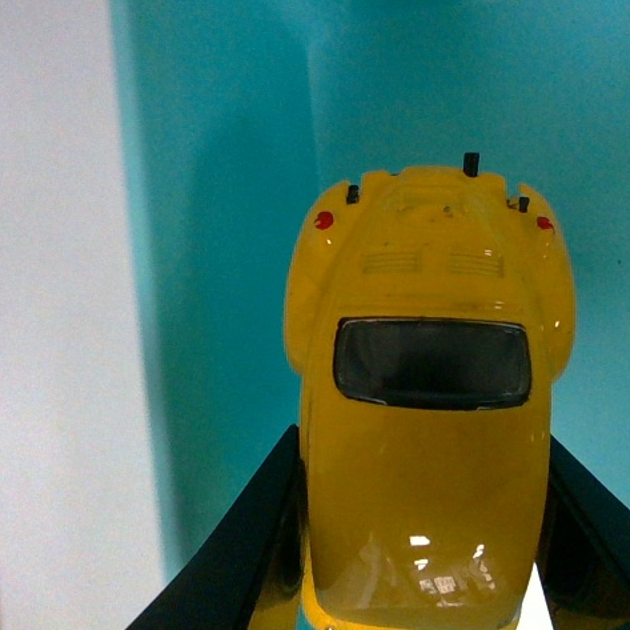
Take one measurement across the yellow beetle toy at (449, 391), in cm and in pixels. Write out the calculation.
Physical size ~ 3.5 cm
Endpoints: (303, 391), (550, 391)
Size in pixels = 550 - 303 = 247 px
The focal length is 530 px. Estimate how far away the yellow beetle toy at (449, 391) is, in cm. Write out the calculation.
Depth = focal length * physical size / size in pixels = 530 * 3.5 / 247 = 7.5 cm
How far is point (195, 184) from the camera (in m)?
0.123
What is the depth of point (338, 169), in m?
0.193
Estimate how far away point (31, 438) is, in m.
0.250
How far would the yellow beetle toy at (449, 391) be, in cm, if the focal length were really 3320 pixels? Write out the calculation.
Depth = focal length * physical size / size in pixels = 3320 * 3.5 / 247 = 47.0 cm
